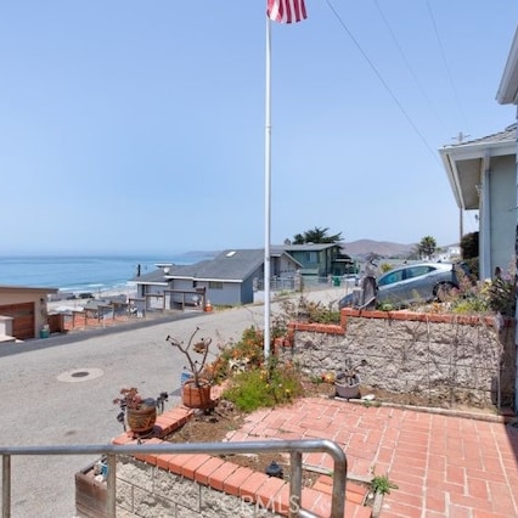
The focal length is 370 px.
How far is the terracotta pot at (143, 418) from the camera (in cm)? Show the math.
Edges: (126, 419), (156, 419)
Real span ≈ 30.0 cm
Span in the image = 156 - 126 = 30 px
Distance = focal length * real span / span in the image = 370 * 30.0 / 30 = 370.0 cm
